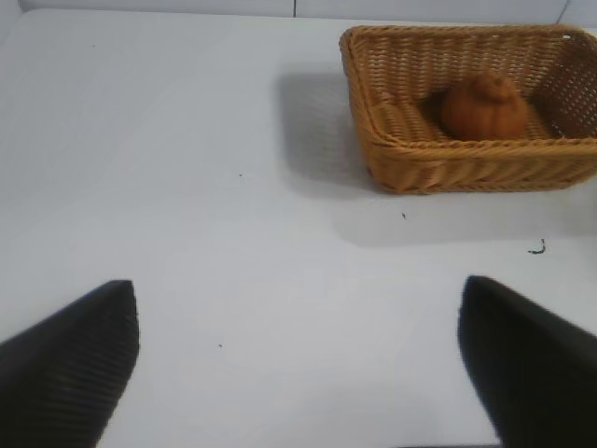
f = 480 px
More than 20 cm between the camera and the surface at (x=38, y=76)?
Yes
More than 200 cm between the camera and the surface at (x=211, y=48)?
No
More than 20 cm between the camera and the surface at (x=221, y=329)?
Yes
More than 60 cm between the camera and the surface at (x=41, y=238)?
No
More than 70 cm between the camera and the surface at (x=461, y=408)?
No
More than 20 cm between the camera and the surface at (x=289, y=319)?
Yes
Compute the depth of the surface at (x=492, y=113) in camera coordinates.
47.8 cm, roughly.
